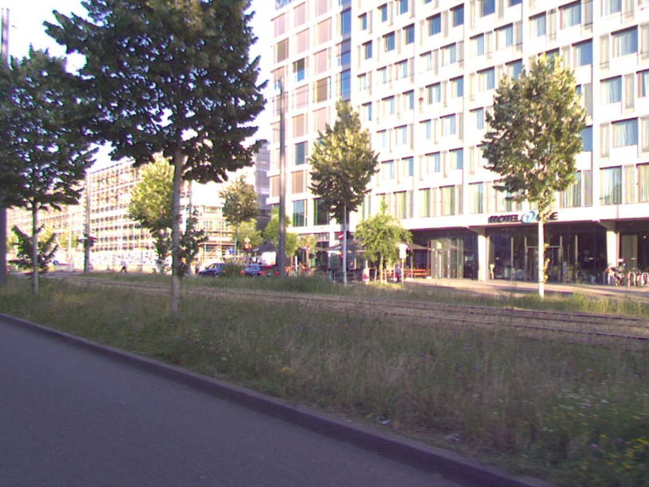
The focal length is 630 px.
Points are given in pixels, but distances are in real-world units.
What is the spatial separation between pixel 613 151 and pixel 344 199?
21.3 meters

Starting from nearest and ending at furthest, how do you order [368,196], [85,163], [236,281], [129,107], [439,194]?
[129,107], [85,163], [368,196], [236,281], [439,194]

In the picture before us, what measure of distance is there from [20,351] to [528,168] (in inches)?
553

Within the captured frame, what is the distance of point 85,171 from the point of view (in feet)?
68.9

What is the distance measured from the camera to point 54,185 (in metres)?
20.7

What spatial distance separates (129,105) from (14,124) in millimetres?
9877

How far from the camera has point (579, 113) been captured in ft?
59.4

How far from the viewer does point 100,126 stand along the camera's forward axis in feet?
38.0

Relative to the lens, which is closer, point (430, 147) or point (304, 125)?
point (430, 147)

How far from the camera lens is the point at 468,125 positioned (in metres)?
48.2

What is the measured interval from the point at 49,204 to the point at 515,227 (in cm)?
3440

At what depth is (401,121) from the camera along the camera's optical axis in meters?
54.7

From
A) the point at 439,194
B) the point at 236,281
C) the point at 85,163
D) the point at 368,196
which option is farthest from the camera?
the point at 439,194

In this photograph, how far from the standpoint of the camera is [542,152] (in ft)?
58.9

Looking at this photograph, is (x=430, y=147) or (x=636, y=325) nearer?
(x=636, y=325)

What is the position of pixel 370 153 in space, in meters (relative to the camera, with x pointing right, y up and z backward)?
(1.98, 3.64, -26.33)

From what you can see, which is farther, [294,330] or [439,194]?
[439,194]

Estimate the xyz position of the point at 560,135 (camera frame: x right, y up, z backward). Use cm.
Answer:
(724, 322, -1857)

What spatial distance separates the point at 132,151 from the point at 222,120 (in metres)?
1.61

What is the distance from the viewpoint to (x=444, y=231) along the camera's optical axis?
52.8m

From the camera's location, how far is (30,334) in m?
13.2

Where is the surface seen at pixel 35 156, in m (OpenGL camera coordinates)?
(-8.25, 2.45, -19.82)

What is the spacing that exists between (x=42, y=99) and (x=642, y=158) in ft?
105
